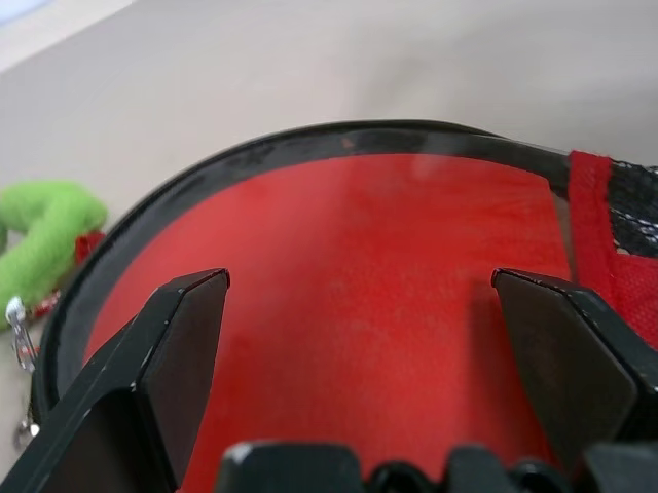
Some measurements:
- How far back from the lens is the spot at pixel (421, 215) in cm?
- Approximately 14.0 centimetres.
- In terms of distance from the camera, does the spot at pixel (452, 214) exceed the spot at pixel (41, 407)? Write 1 for yes and 0 for no.
- 1
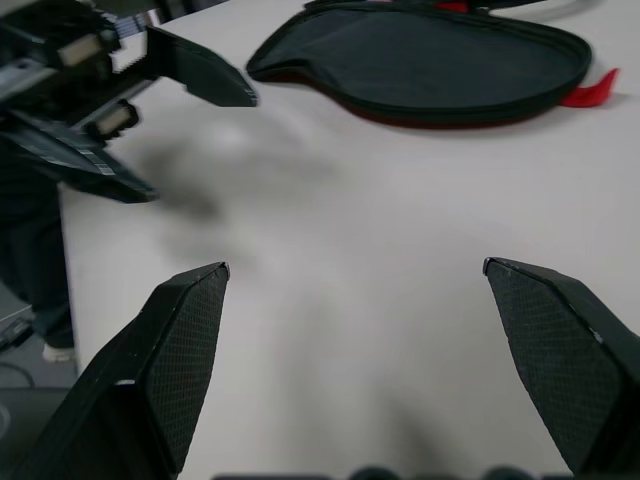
- How far back from the lens is the spot at pixel (199, 388) in cm?
- Approximately 8.0 centimetres.
- In terms of distance from the camera, does the spot at pixel (289, 59) exceed the spot at pixel (37, 125)? Write 1 for yes and 0 for no.
- 1
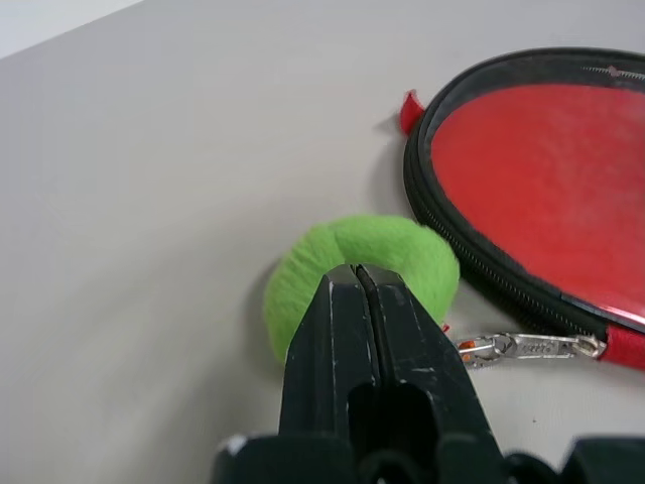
- How far back from the lens is the spot at pixel (519, 377) in cm?
- Approximately 13.5 centimetres.
- In terms of distance from the camera, does the spot at pixel (556, 352) exceed the spot at pixel (617, 91)? Write 1 for yes and 0 for no.
- 0
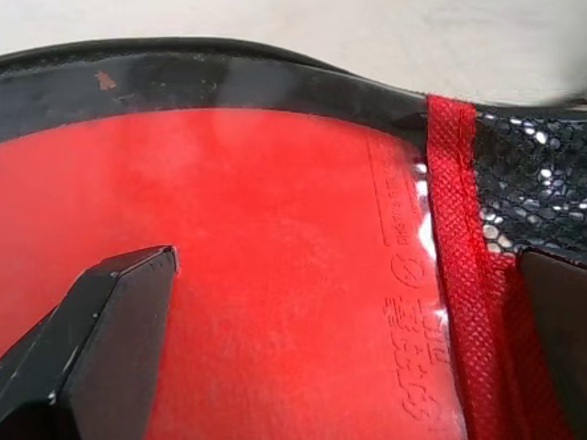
- How far back from the lens is the spot at pixel (135, 49) in cm?
- Approximately 13.9 centimetres.
- In terms of distance from the camera, does the spot at pixel (13, 96) exceed the spot at pixel (378, 310)? Write 1 for yes and 0 for no.
- 1
